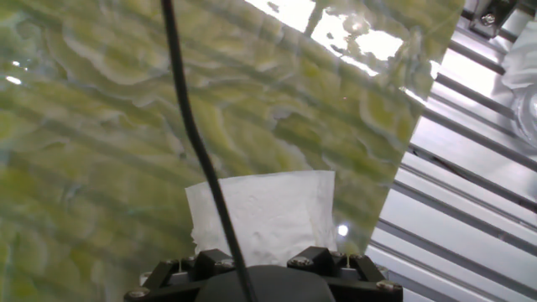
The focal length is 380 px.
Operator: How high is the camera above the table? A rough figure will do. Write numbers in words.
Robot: Three hundred forty-two millimetres
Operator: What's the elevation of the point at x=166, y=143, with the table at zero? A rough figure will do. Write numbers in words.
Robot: Zero millimetres
